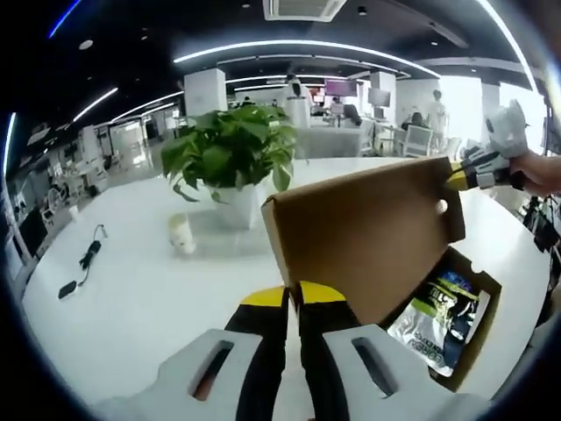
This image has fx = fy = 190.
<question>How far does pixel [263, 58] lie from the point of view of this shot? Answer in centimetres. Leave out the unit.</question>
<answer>413.9</answer>
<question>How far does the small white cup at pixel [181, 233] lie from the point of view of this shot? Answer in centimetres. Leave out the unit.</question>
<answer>35.3</answer>
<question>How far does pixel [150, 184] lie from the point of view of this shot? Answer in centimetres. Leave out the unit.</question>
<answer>83.7</answer>
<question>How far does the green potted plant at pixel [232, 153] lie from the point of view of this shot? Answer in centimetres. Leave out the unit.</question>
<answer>34.8</answer>
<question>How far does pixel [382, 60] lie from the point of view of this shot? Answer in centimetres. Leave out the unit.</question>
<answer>381.7</answer>
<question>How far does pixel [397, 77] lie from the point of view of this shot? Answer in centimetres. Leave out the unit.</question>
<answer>462.7</answer>
